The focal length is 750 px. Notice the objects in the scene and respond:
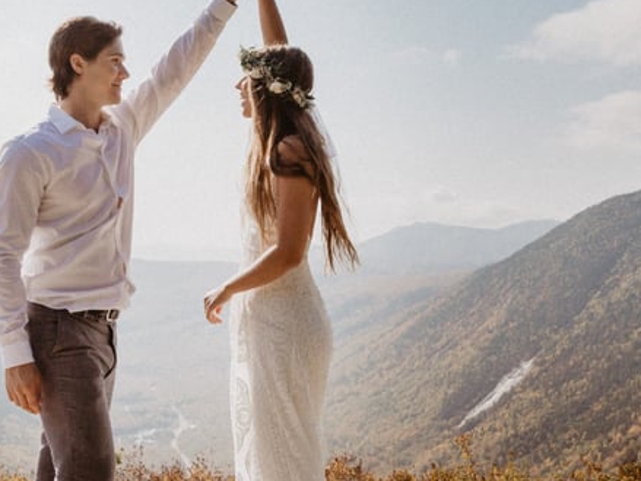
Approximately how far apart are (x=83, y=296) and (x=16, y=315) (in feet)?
0.94

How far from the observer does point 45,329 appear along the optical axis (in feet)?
9.64

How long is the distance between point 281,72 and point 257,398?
4.93 feet

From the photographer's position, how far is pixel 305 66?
350 centimetres

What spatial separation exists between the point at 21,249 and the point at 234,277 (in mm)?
962

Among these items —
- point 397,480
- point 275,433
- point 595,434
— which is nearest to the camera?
point 275,433

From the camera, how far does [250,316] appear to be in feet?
11.6

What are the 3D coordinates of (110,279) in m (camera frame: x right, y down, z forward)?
(-0.90, 0.17, 3.11)

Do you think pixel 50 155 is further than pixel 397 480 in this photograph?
No

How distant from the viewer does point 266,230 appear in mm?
3512

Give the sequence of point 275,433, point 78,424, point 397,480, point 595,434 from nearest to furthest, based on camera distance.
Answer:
point 78,424
point 275,433
point 397,480
point 595,434

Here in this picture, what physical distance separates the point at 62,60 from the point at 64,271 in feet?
3.10

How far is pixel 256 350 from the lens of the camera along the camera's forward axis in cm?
351

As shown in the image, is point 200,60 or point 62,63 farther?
point 200,60

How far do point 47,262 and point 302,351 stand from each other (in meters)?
1.23

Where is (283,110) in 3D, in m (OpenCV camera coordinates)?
(-0.18, -0.60, 3.45)

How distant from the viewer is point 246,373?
356 centimetres

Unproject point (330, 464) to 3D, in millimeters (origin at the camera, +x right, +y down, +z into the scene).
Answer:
(51, 2507, 8819)

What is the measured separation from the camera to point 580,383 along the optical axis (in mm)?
76321

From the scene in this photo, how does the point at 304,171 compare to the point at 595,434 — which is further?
the point at 595,434

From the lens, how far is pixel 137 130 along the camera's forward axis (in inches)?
144

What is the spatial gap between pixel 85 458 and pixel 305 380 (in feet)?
3.47

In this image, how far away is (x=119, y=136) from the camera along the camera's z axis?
10.9ft
